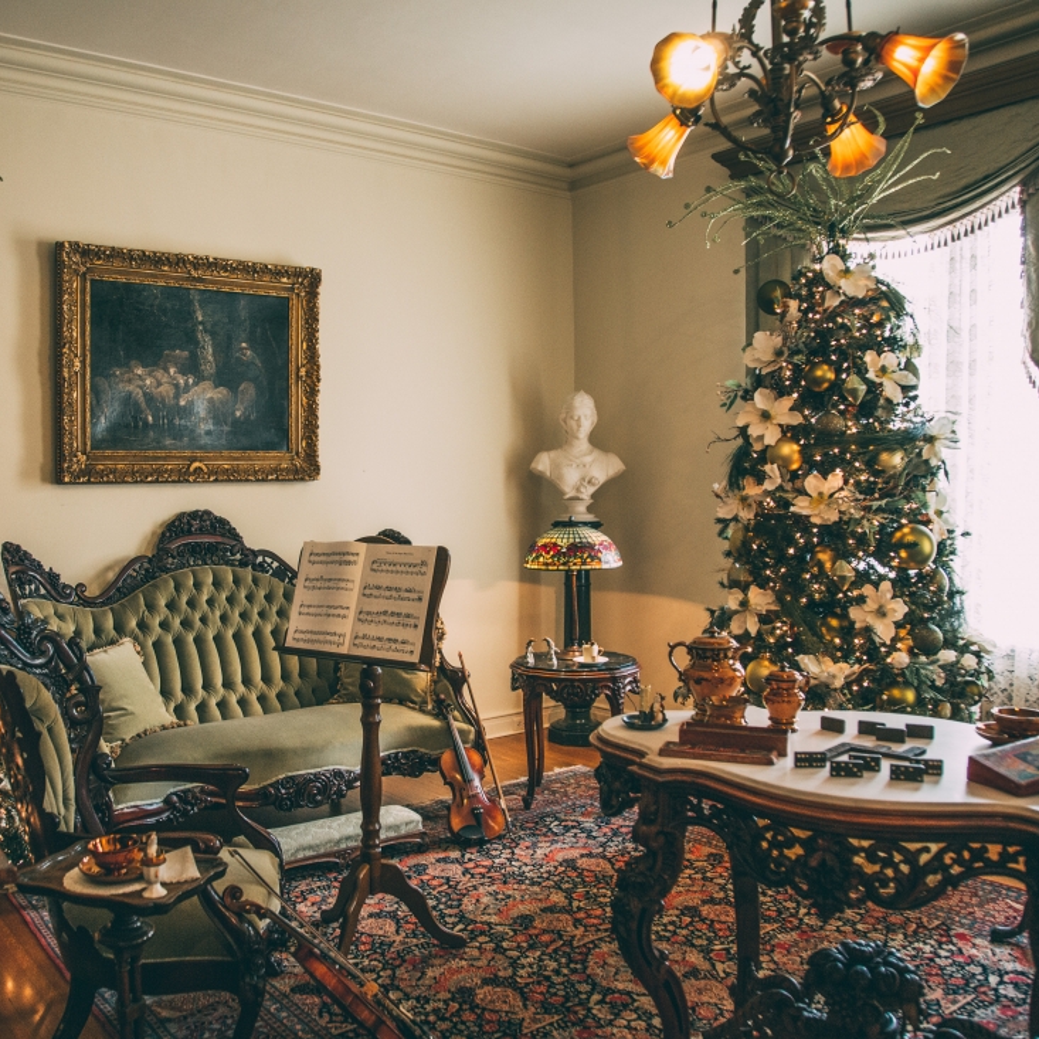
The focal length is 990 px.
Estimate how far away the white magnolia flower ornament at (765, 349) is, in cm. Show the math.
Edge pixels: (743, 352), (786, 352)
Actual span ≈ 17.8 cm
Span in pixels = 786 - 743 = 43 px
Distance = focal length * actual span / span in pixels = 990 * 17.8 / 43 = 409.8 cm
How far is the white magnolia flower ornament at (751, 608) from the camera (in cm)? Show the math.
Edge pixels: (726, 606), (779, 606)
Actual span ≈ 21.7 cm
Span in pixels = 779 - 726 = 53 px
Distance = focal length * actual span / span in pixels = 990 * 21.7 / 53 = 405.3 cm
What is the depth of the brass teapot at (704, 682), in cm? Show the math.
Edge pixels: (708, 628), (708, 722)
Actual span ≈ 25.3 cm
Span in pixels = 722 - 628 = 94 px
Distance = focal length * actual span / span in pixels = 990 * 25.3 / 94 = 266.5 cm
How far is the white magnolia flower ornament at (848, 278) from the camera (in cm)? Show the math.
Edge pixels: (820, 268), (876, 286)
Actual span ≈ 22.9 cm
Span in pixels = sqrt((876 - 820)^2 + (286 - 268)^2) = 59 px
Distance = focal length * actual span / span in pixels = 990 * 22.9 / 59 = 384.3 cm
